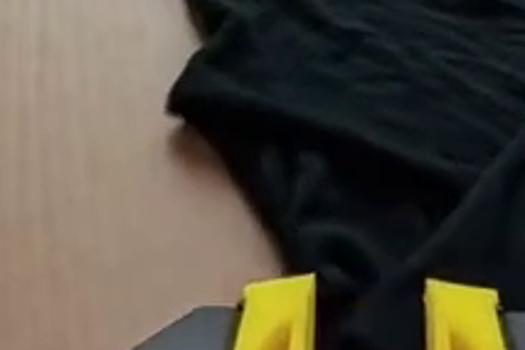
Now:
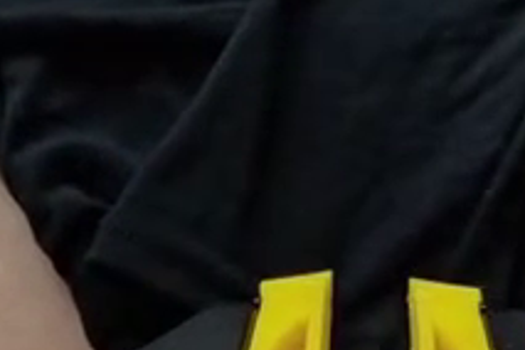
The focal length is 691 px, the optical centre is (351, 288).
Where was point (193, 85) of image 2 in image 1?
[436, 222]
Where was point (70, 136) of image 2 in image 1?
[340, 228]
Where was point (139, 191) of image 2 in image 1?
[387, 290]
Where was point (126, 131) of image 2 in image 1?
[383, 240]
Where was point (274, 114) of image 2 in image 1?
[494, 265]
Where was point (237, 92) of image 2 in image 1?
[471, 239]
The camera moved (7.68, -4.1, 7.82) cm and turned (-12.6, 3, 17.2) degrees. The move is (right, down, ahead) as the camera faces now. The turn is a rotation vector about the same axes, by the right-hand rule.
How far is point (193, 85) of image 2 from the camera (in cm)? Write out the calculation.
In image 1: (436, 222)
Lens distortion: too large to triangulate
Depth by eye ≈ 31.1 cm
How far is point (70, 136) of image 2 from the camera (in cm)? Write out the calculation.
In image 1: (340, 228)
Lens distortion: too large to triangulate
Depth by eye ≈ 28.5 cm
